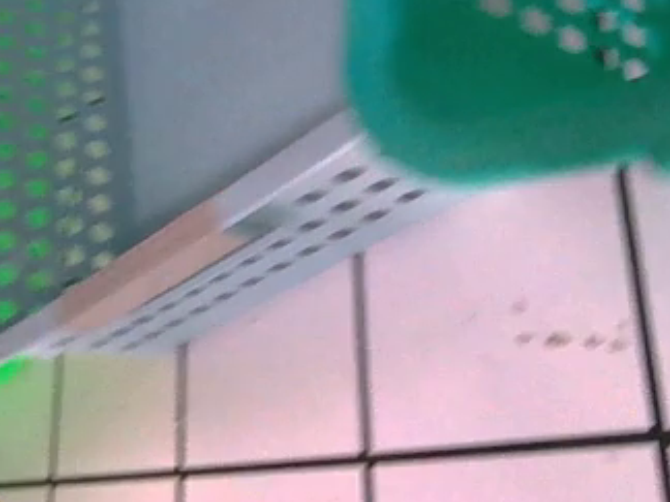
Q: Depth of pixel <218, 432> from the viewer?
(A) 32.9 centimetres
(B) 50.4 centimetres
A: A
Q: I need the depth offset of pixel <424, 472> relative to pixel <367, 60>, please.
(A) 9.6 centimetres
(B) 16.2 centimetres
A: A
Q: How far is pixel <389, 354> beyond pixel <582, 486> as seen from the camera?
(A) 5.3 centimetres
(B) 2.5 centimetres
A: A
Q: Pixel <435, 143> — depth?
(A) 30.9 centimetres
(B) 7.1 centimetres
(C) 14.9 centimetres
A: C
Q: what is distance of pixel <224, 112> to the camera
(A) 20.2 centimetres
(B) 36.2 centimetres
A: B
